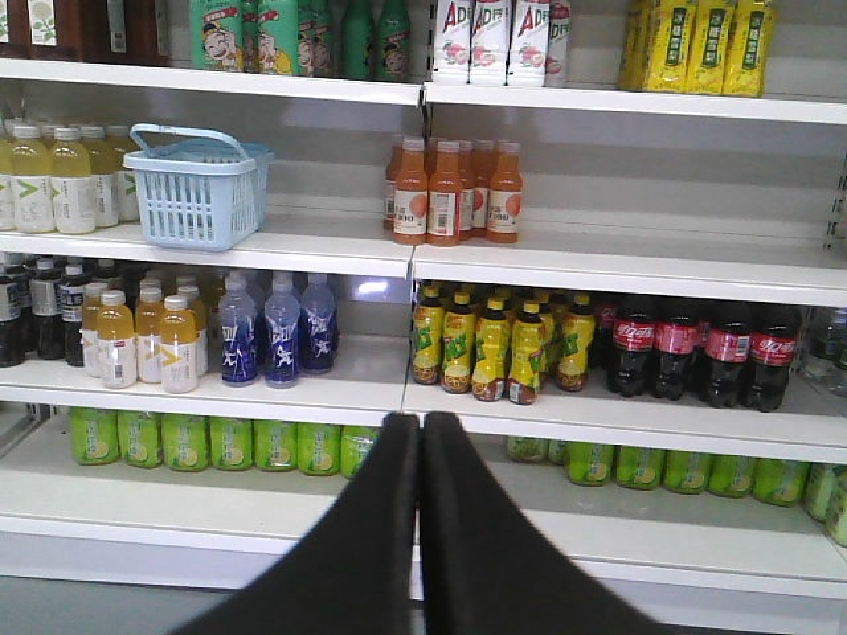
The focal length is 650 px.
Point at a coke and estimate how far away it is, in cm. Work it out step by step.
Location: (633, 334)
Edges: (613, 343), (651, 348)
Span in pixels = sqrt((651 - 613)^2 + (348 - 343)^2) = 38 px
Actual span ≈ 7.4 cm
Distance from the camera = focal length * actual span / span in pixels = 650 * 7.4 / 38 = 126.6 cm
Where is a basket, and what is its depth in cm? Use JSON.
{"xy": [201, 185], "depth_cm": 107.7}
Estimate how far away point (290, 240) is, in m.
1.247
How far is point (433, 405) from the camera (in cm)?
126.5
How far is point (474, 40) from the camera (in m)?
1.113
